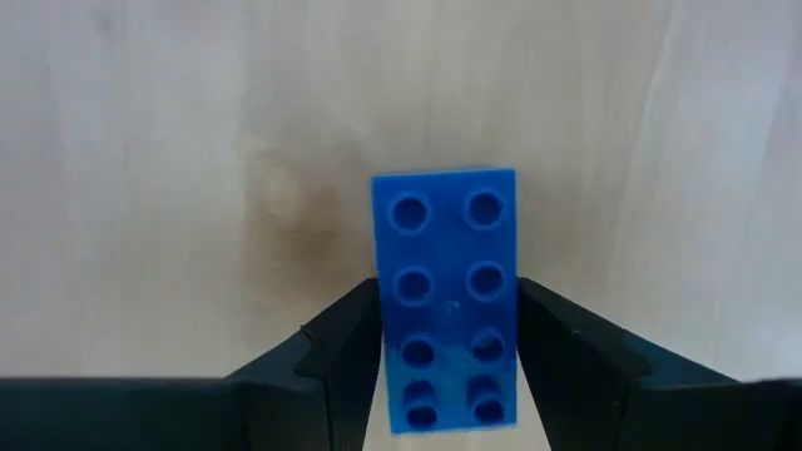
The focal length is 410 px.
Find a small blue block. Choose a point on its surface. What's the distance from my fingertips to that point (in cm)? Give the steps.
Where the fingertips would meet: pixel (442, 301), depth ~ 11.0 cm
Small blue block: pixel (444, 212), depth ~ 9.0 cm
Forward = object depth - fingertip depth = 9.0 - 11.0 = -2.0 cm
Right of the fingertips ~ -0.1 cm
Down from the fingertips ~ -2.3 cm
Distance = sqrt(forward**2 + right**2 + down**2) = sqrt((-2.0)**2 + (-0.1)**2 + (-2.3)**2) = 3.0 cm
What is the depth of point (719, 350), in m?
0.13
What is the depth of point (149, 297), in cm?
11.2
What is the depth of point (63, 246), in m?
0.11
